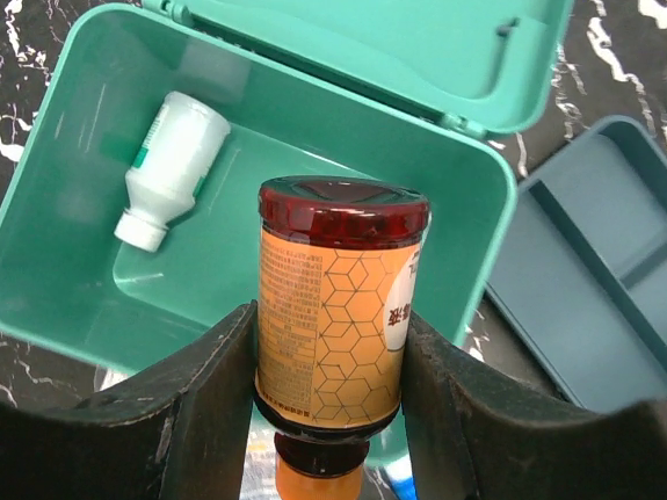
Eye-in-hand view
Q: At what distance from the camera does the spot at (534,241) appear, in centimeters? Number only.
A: 33.5
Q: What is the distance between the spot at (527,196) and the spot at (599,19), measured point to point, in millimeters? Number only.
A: 146
